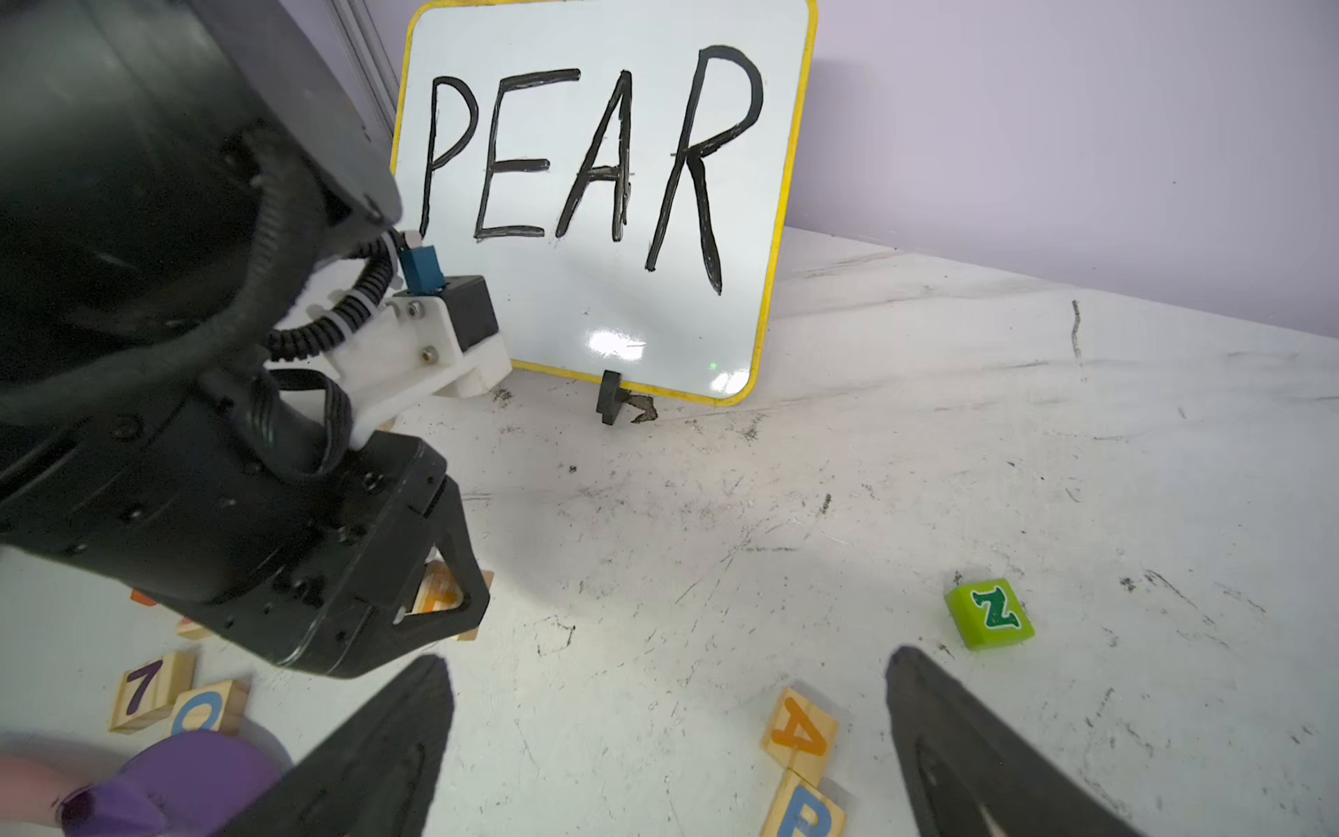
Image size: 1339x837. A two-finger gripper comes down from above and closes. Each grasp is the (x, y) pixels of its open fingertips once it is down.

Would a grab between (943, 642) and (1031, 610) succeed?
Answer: Yes

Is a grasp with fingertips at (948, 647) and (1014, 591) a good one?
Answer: Yes

